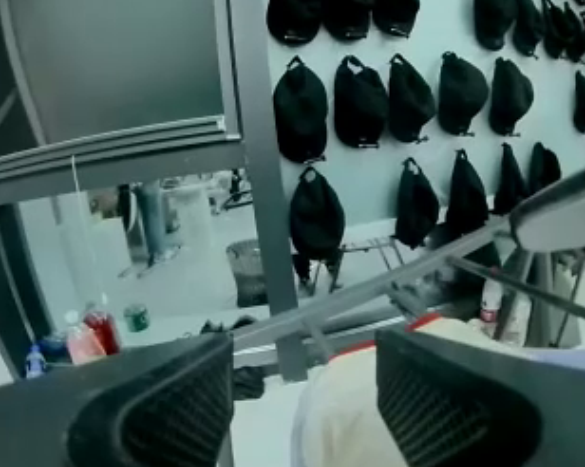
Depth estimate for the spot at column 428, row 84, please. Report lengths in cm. It's 73.7 centimetres away.
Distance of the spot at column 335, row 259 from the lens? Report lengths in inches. It's 31.9 inches away.
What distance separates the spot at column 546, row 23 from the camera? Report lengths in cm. The camera is 68.6 centimetres from the spot at column 546, row 23.
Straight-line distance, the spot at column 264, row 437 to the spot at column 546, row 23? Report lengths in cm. Best guess: 169.7 centimetres.
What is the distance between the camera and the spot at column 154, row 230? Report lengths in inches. About 35.2 inches.
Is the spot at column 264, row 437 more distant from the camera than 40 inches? No
